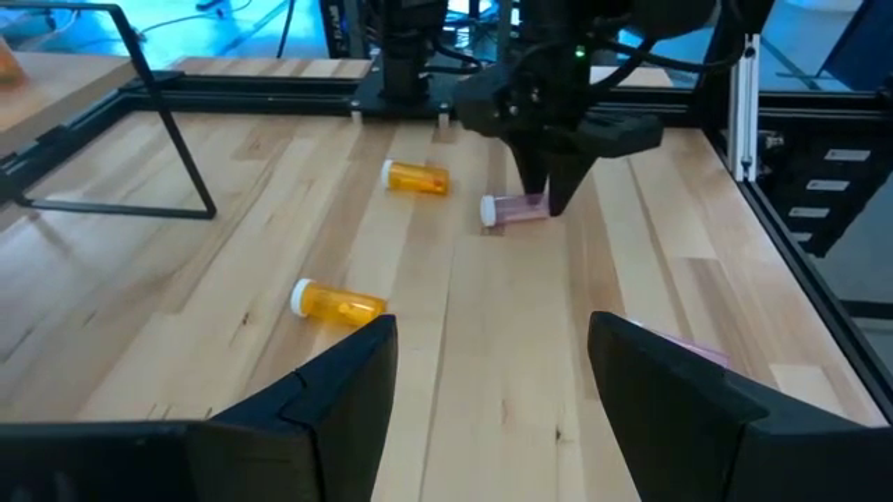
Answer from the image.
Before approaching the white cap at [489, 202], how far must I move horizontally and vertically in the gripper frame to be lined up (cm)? right: 2.3 cm, then down: 4.0 cm
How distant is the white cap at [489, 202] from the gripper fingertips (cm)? 31.2 cm
